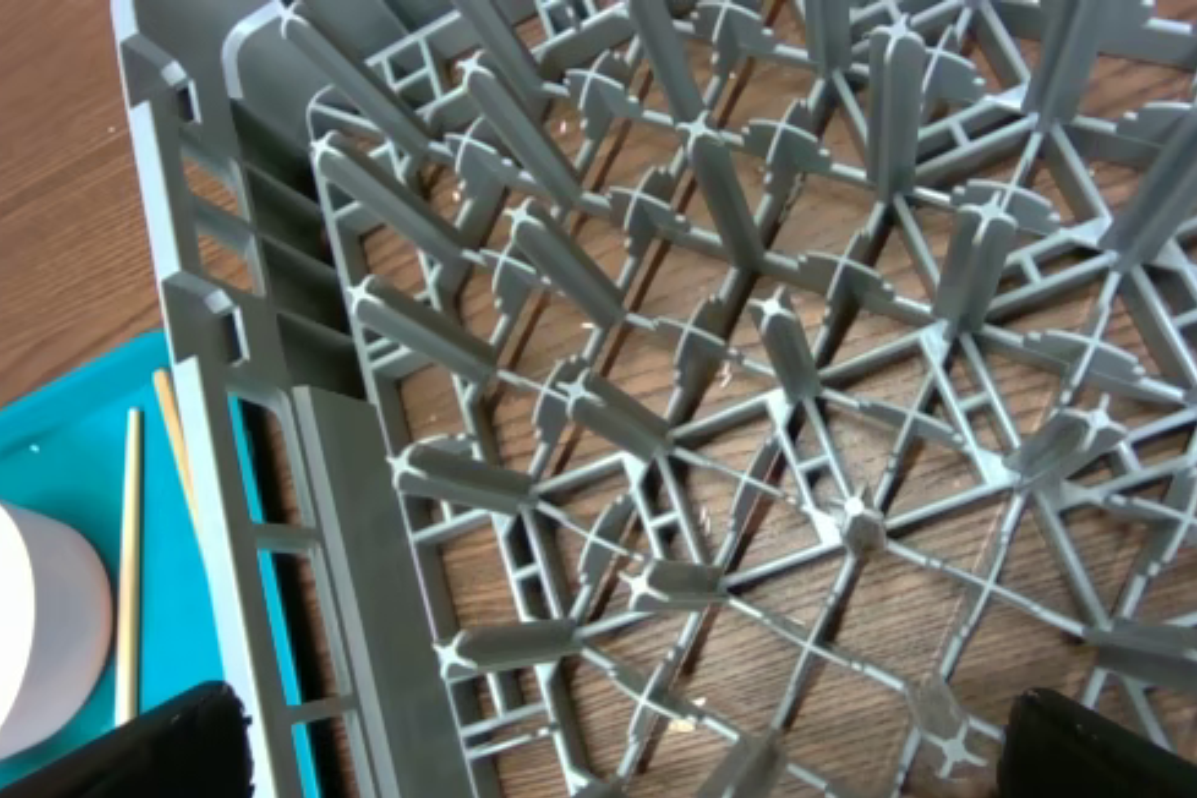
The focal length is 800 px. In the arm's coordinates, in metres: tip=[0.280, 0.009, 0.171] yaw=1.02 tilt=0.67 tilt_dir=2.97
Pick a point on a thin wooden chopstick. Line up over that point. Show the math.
Thin wooden chopstick: pixel (130, 588)
Going straight down, the gripper lands at: (772, 640)
Gap right in the picture ≈ -0.272 m
Gap up in the picture ≈ 0.013 m
Picture right, in the arm's axes = (cos(yaw), sin(yaw)) = (cos(1.02), sin(1.02)) = (0.523, 0.852)
Picture up, in the arm's axes = (-sin(yaw), cos(yaw)) = (-0.852, 0.523)
Move = gap right × picture right + gap up × picture up = -0.272 × (0.523, 0.852) + 0.013 × (-0.852, 0.523) = (-0.153, -0.225) m
New position = tip + move = (0.280, 0.009) + (-0.153, -0.225) = (0.127, -0.216) m
Length of the move = √((-0.153)² + (-0.225)²) = 0.272 m
Lined up before moving (within 0.02 m)? 0.272 ≥ 0.02, so no
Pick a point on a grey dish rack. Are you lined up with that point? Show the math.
Grey dish rack: pixel (312, 106)
Going straight down, the gripper lands at: (772, 640)
Gap right in the picture ≈ -0.191 m
Gap up in the picture ≈ 0.221 m
Picture right, in the arm's axes = (cos(yaw), sin(yaw)) = (cos(1.02), sin(1.02)) = (0.523, 0.852)
Picture up, in the arm's axes = (-sin(yaw), cos(yaw)) = (-0.852, 0.523)
Move = gap right × picture right + gap up × picture up = -0.191 × (0.523, 0.852) + 0.221 × (-0.852, 0.523) = (-0.288, -0.047) m
New position = tip + move = (0.280, 0.009) + (-0.288, -0.047) = (-0.008, -0.038) m
Length of the move = √((-0.288)² + (-0.047)²) = 0.292 m
Lined up (within 0.02 m)? 0.292 ≥ 0.02, so no
